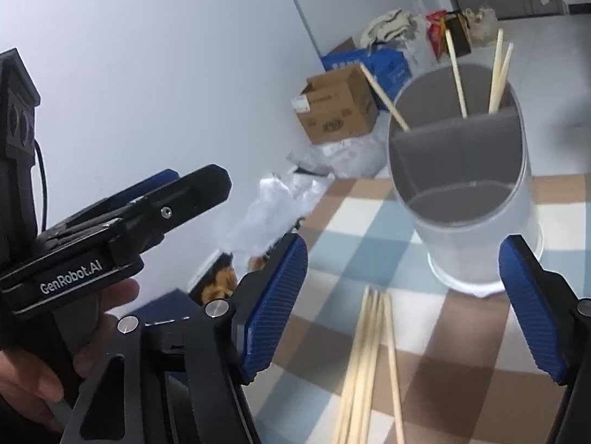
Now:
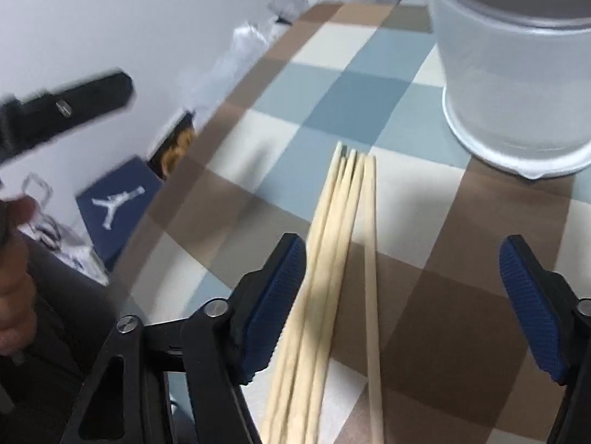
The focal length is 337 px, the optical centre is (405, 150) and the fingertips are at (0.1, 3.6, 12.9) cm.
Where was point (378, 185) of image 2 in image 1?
[393, 310]
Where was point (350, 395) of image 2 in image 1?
[384, 429]
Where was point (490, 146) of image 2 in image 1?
[456, 281]
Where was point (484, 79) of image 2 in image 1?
[447, 253]
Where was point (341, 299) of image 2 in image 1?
[375, 377]
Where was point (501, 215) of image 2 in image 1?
[469, 320]
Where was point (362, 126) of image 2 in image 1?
[380, 275]
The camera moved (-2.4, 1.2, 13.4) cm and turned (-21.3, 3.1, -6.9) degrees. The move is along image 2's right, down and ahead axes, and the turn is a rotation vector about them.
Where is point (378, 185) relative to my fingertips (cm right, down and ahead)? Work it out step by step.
Same point in image 1: (393, 310)
Lens distortion: too large to triangulate
Depth by eye: about 20.1 cm
Right of the camera = (x - centre x) * depth / focal length = (378 - 405) * 20.1 / 337 = -1.6 cm
Down from the camera = (y - centre y) * depth / focal length = (185 - 150) * 20.1 / 337 = 2.1 cm
Offset = (right, down, depth) - fingertips = (-1.6, 2.1, 20.1) - (0.1, 3.6, 12.9) = (-1.7, -1.5, 7.2) cm
Between the fingers? no
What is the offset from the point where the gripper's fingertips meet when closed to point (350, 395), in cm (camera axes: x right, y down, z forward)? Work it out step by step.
Same point in image 1: (384, 429)
Lens distortion: too large to triangulate
Depth by eye: about 13.0 cm
Right of the camera: about -2.7 cm
Down from the camera: about 11.8 cm
Offset = (right, down, depth) - fingertips = (-2.7, 11.8, 13.0) - (0.1, 3.6, 12.9) = (-2.8, 8.2, 0.1) cm
Between the fingers? no
